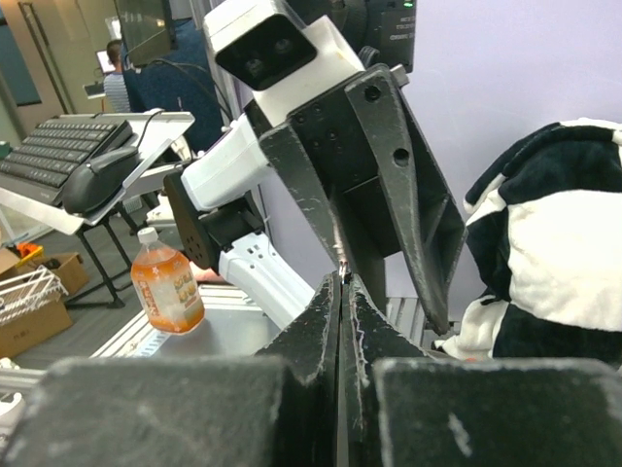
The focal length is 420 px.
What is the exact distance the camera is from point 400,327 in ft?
2.317

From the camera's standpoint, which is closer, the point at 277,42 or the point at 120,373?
the point at 120,373

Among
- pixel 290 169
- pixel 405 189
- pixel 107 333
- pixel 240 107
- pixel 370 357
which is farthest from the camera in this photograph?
pixel 107 333

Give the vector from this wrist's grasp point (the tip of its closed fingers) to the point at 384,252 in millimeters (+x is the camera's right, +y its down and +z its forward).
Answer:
(33, -6, 103)

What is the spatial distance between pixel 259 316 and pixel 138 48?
0.502 m

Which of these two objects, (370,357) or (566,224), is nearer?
(370,357)

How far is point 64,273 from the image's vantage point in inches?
107.90

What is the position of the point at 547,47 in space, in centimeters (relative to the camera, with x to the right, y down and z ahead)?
(31.6, -24.9, 53.3)

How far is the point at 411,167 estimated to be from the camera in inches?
7.56

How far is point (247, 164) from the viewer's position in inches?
16.21

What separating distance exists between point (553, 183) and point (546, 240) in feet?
0.231

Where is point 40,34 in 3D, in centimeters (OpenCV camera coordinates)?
(-270.0, -199.4, 443.4)

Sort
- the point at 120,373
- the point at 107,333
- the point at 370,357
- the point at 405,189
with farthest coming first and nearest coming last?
1. the point at 107,333
2. the point at 405,189
3. the point at 370,357
4. the point at 120,373

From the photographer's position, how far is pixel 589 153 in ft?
1.552

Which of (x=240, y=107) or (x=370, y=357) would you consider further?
(x=240, y=107)

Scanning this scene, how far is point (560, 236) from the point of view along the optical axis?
1.549 ft

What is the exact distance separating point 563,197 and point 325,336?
1.613 ft

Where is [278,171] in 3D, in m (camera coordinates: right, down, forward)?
(-0.016, -0.031, 0.216)

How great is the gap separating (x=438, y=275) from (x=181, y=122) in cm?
44.4

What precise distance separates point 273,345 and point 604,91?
636 millimetres

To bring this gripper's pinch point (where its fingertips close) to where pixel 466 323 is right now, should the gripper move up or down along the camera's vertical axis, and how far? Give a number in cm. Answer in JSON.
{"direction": "down", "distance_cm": 11.2}

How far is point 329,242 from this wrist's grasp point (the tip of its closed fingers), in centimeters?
5.6

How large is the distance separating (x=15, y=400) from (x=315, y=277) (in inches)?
20.96

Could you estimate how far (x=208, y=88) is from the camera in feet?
2.291

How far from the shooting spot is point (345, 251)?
0.199 metres

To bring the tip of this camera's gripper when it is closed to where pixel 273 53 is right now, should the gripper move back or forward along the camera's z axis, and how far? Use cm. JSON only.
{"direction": "forward", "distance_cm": 5.3}

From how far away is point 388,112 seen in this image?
19.3 cm
